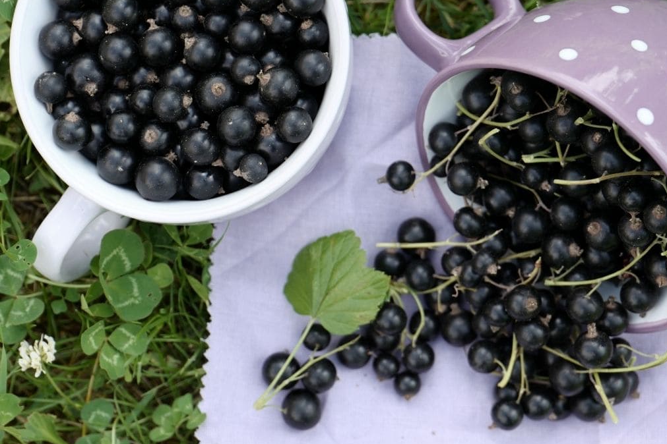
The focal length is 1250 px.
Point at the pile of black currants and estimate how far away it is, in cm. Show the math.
Position in the image: (520, 260)
Opposite edges: (295, 427), (644, 153)
Span in the image = sqrt((644 - 295)**2 + (427 - 153)**2) = 444 px
Actual span ~ 14.9 cm
Depth = focal length * actual span / span in the image = 1250 * 14.9 / 444 = 41.9 cm
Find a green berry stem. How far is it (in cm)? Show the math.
Position in the image: (605, 177)
Opposite edges: (555, 184), (661, 172)
Span in the image = sqrt((661 - 555)**2 + (184 - 172)**2) = 107 px
Actual span ~ 3.3 cm
Depth = focal length * actual span / span in the image = 1250 * 3.3 / 107 = 38.6 cm
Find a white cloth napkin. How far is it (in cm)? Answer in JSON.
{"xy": [443, 431], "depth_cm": 44.1}
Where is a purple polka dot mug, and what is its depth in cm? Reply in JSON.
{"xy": [617, 82], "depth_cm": 36.5}
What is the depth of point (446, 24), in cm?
45.0
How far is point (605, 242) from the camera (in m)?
0.400
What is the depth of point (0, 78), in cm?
44.2
